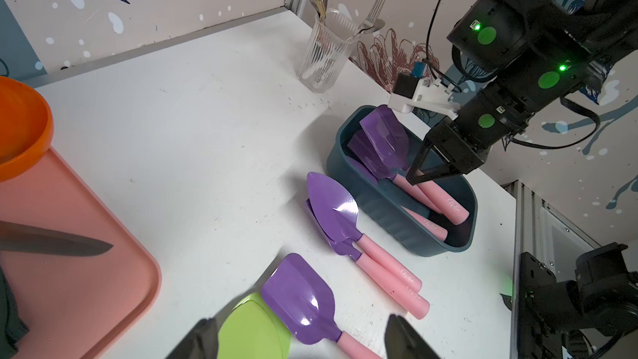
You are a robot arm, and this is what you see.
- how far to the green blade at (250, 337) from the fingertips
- roughly 18.4 cm
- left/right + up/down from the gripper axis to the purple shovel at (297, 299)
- left 0.5 cm, then down 14.0 cm
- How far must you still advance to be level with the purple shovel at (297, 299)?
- roughly 13.0 cm
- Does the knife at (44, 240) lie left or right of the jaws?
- left
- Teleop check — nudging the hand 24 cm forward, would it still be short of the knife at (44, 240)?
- no
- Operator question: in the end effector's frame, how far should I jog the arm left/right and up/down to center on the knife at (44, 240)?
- left 24.3 cm, then down 6.4 cm
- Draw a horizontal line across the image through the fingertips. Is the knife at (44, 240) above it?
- yes
